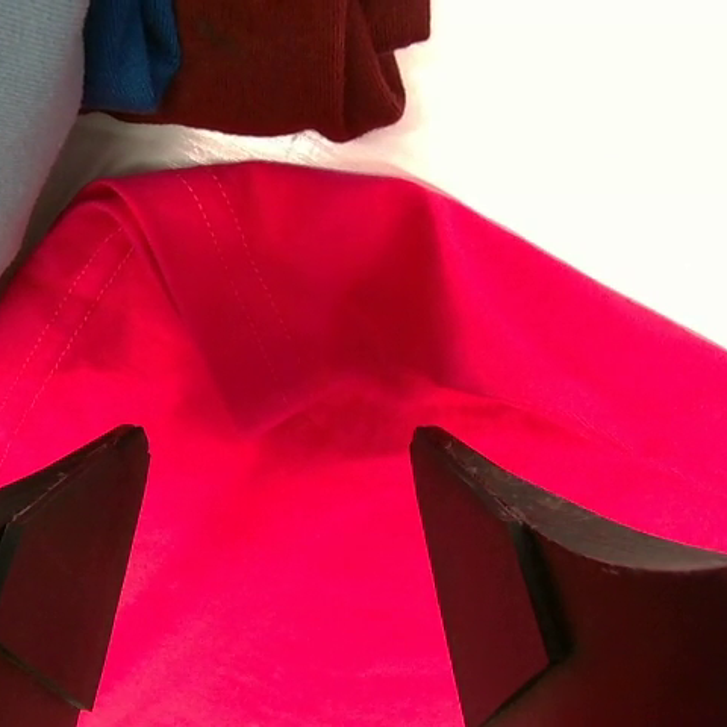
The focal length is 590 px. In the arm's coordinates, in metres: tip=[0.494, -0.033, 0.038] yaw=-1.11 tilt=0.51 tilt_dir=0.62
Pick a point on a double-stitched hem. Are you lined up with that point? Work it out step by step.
Double-stitched hem: at (115, 258)
Going straight down, the gripper lands at: (282, 411)
Error right in the image ≈ -0.043 m
Error up in the image ≈ 0.041 m
Image right, in the arm's axes = (cos(yaw), sin(yaw)) = (cos(-1.11), sin(-1.11)) = (0.445, -0.896)
Image up, in the arm's axes = (-sin(yaw), cos(yaw)) = (0.896, 0.445)
Move = error right · image right + error up · image up = -0.043 · (0.445, -0.896) + 0.041 · (0.896, 0.445) = (0.018, 0.057) m
Target = tip + move = (0.494, -0.033) + (0.018, 0.057) = (0.512, 0.024) m
Length of the move = √(0.018² + 0.057²) = 0.060 m
Lined up (within 0.02 m)? 0.060 ≥ 0.02, so no
